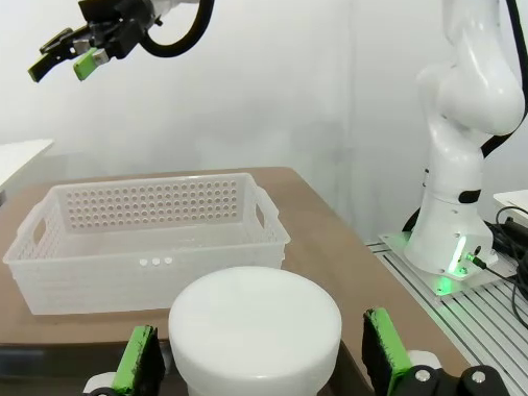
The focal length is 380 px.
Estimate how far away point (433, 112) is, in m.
0.606
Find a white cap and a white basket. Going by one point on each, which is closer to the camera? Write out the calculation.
White cap: at (256, 330), depth ≈ 11.3 cm
White basket: at (104, 271), depth ≈ 33.4 cm
Comparison: 11.3 < 33.4
Answer: white cap
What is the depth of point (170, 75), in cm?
117.7
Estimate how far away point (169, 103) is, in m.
1.215
